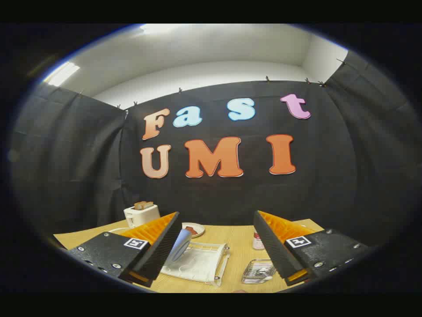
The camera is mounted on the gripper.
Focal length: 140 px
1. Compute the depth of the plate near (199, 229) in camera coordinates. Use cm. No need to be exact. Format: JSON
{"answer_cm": 63}
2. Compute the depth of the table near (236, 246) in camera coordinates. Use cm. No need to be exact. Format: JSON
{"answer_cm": 47}
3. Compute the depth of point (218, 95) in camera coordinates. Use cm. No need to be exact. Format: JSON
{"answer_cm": 83}
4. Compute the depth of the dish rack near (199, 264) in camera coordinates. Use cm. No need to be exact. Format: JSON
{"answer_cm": 34}
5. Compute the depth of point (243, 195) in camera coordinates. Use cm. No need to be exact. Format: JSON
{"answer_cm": 72}
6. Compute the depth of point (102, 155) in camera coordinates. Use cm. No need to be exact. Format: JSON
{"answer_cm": 88}
